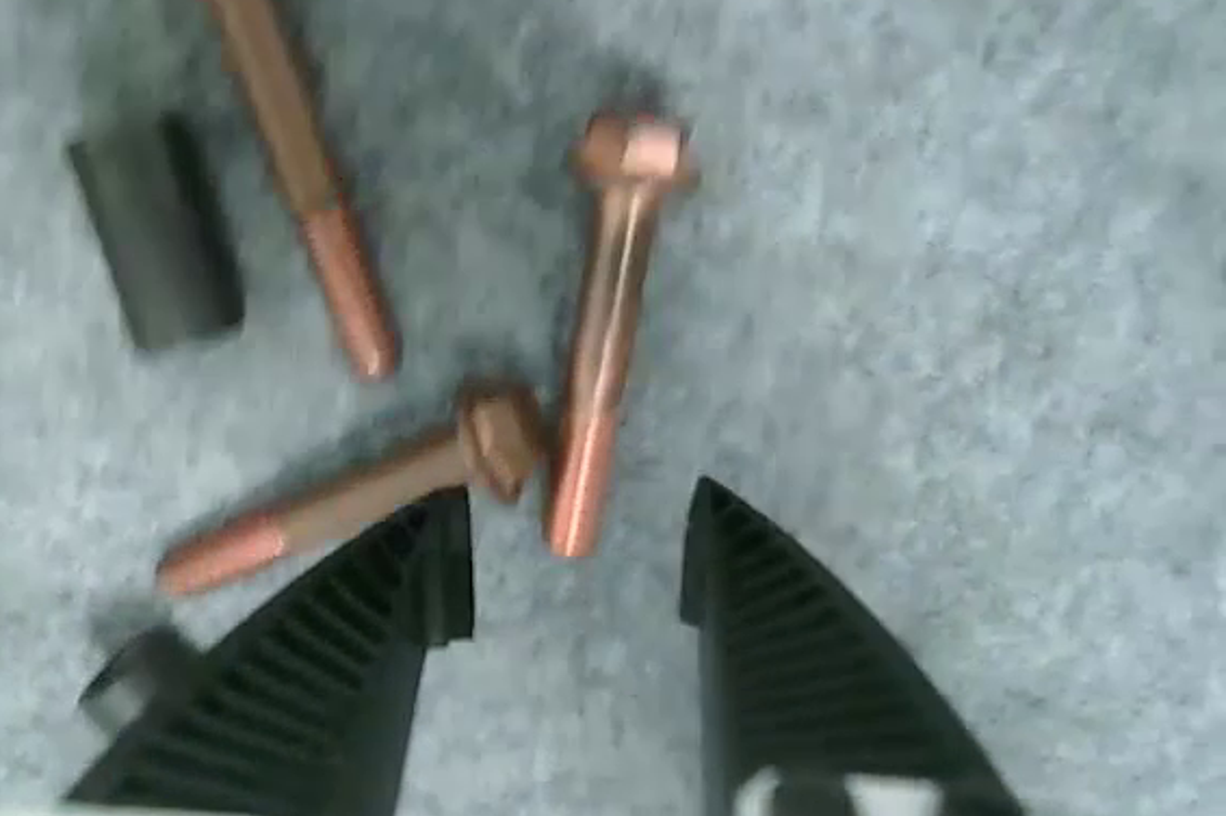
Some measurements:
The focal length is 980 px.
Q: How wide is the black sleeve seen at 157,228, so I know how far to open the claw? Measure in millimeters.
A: 19 mm
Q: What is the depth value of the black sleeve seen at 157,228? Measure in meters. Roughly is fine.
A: 0.14 m
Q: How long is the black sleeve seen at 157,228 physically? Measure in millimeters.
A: 33 mm
